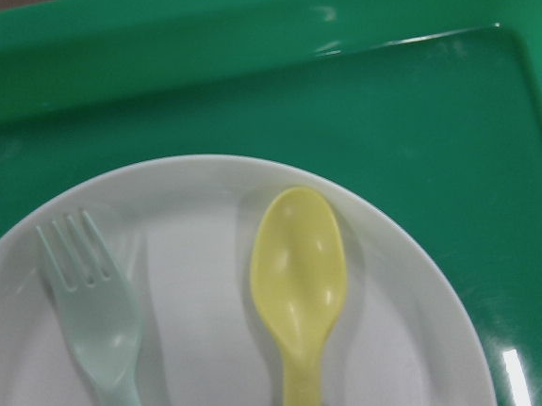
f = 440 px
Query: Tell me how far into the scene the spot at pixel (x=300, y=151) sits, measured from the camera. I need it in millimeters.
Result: 170
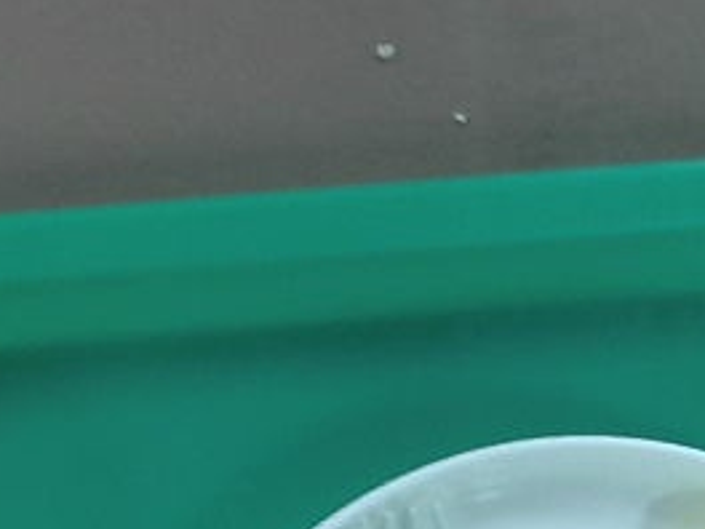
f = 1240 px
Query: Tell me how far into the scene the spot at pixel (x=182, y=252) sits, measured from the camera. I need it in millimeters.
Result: 241
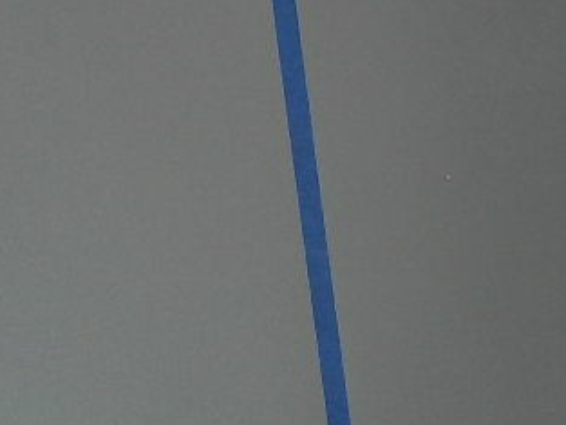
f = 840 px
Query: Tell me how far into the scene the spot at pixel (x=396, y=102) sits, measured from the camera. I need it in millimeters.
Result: 357
